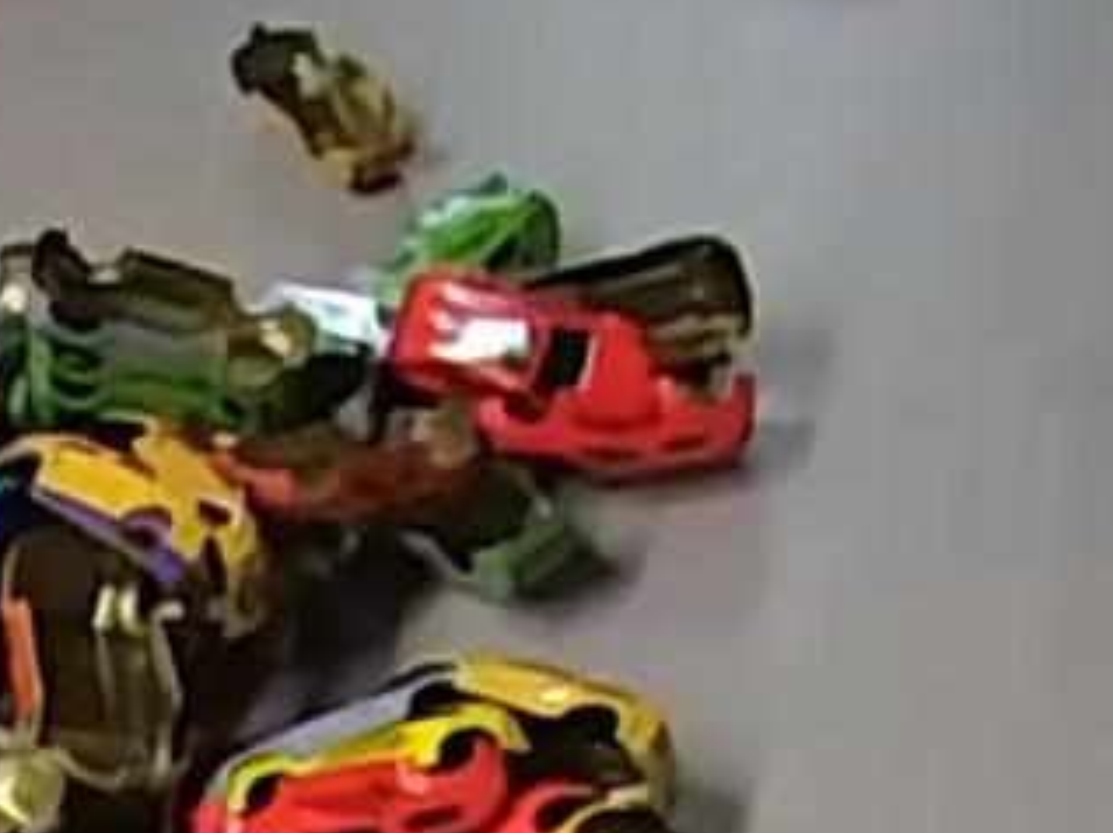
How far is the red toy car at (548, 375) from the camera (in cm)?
58.8
